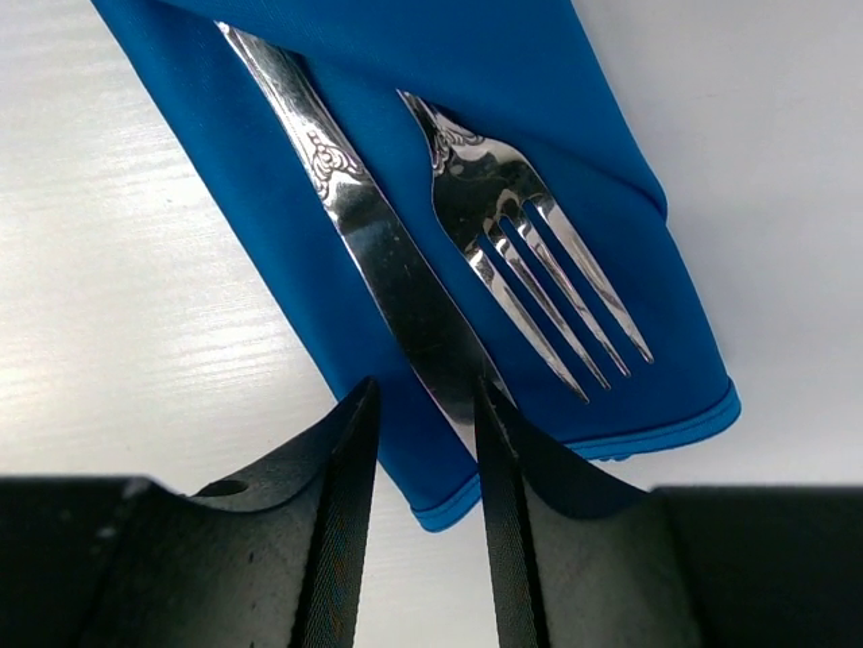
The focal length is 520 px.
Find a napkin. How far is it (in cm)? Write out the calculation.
Pixel: (510, 66)
Endpoints: (275, 296), (609, 91)
Span in pixels = √((609 − 275)² + (296 − 91)²) = 392 px
Physical span ≈ 9.9 cm
Depth = focal length × physical span ÷ span in pixels = 520 × 9.9 ÷ 392 = 13.1 cm
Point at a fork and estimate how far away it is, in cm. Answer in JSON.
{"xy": [483, 181], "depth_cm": 13.3}
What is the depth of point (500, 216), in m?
0.135
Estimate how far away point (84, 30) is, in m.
0.122
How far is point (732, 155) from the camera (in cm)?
13.5
